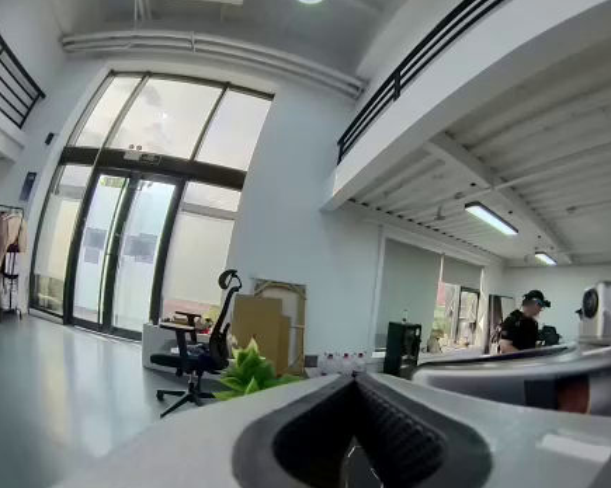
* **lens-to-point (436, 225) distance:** 3.40 m
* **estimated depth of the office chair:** 1.54 m
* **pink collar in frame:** 0
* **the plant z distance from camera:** 0.52 m
